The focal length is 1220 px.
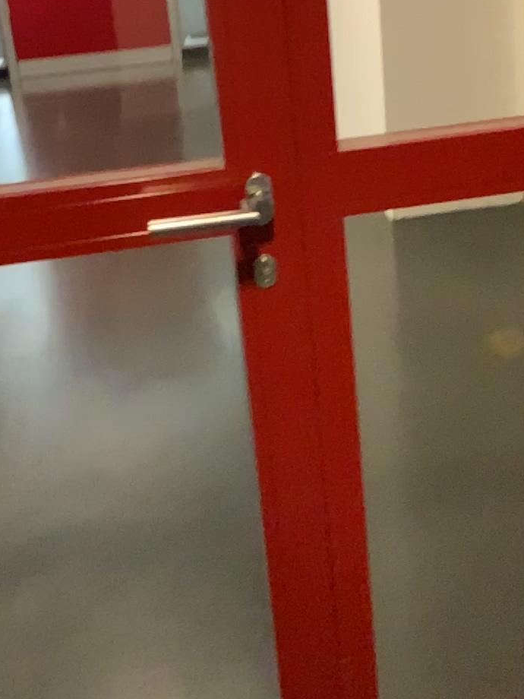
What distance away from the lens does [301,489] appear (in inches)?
69.8

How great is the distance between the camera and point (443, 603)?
245 cm

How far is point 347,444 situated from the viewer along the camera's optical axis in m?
1.78

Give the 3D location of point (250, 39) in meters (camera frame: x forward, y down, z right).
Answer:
(1.47, -0.38, -0.01)

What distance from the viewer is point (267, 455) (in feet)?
5.73

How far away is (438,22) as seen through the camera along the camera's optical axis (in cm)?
418

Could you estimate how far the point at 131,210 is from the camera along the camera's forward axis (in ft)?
5.01

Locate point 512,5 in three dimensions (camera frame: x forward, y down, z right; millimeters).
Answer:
(4178, -1210, 883)

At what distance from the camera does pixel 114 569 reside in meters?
2.70

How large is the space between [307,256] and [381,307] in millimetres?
2199

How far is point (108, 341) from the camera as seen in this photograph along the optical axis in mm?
3776

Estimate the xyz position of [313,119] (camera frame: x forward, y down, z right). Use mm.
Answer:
(1553, -296, 66)

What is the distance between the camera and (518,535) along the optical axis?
2656 millimetres
